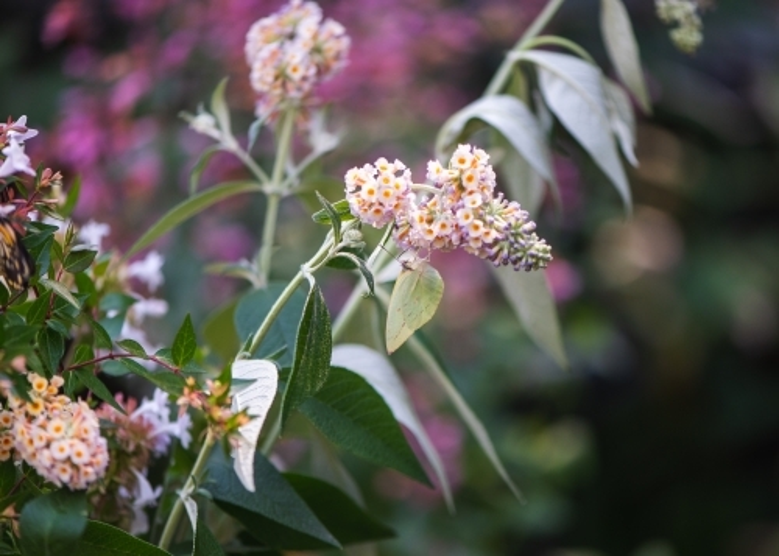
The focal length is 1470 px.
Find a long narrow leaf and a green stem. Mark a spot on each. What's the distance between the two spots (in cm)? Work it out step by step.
Long narrow leaf: at (463, 410), depth: about 61.0 cm
Green stem: at (274, 195), depth: about 62.1 cm
Difference in the image plane: about 12.0 cm
Depth difference = 62.1 - 61.0 = 1.1 cm
Total distance = sqrt(difference in the image plane^2 + depth difference^2) = sqrt(12.0^2 + 1.1^2) = 12.1 cm
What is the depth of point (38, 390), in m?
0.450
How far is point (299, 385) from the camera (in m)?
0.464
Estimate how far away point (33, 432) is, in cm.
43.9
